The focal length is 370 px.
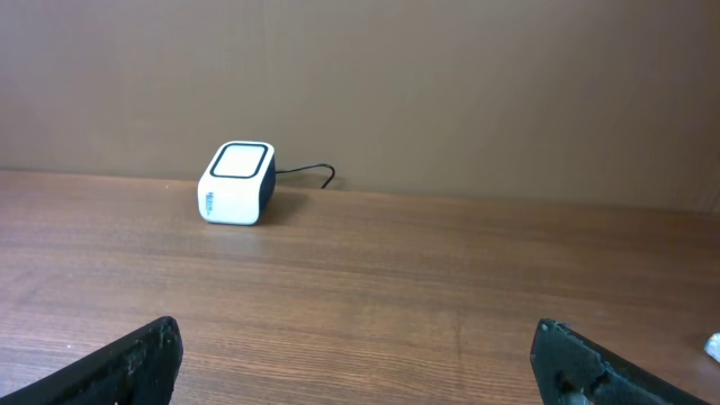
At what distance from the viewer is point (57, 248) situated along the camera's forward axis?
0.460m

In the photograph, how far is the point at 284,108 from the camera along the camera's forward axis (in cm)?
60.1

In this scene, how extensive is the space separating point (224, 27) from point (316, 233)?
1.140 feet

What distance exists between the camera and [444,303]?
38.3 cm

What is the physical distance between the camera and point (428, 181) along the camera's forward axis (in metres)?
0.628

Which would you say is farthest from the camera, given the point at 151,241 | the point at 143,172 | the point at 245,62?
the point at 143,172

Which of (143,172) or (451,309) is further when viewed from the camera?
(143,172)

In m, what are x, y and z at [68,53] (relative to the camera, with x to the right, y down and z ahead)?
(-0.477, -0.245, 0.598)

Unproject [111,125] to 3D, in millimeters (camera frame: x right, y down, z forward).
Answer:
(-437, -136, 646)

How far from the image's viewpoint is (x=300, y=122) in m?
0.608

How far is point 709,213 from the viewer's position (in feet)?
1.930

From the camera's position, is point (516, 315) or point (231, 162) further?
point (231, 162)

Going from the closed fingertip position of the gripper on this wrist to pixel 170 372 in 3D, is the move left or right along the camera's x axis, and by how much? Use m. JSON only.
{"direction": "left", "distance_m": 0.046}

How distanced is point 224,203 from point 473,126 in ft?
1.298

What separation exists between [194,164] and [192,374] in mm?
450

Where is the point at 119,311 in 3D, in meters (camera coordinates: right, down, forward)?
(-0.236, 0.109, 0.361)

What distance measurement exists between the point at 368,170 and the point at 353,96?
12.7 centimetres

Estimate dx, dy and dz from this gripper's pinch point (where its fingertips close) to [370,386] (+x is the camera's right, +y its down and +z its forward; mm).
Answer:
(12, 113, 196)

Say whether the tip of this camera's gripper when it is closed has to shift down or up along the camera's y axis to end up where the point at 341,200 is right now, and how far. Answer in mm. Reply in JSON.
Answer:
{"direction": "up", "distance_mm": 36}

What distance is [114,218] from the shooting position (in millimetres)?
529

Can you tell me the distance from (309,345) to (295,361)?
0.069 feet

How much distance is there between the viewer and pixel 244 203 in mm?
503

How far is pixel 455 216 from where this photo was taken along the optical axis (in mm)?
557

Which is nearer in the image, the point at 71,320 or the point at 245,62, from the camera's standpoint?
the point at 71,320

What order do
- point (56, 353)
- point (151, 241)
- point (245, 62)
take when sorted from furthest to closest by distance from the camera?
point (245, 62) → point (151, 241) → point (56, 353)

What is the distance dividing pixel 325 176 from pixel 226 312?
0.329m

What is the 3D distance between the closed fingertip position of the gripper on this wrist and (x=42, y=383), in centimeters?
6.3
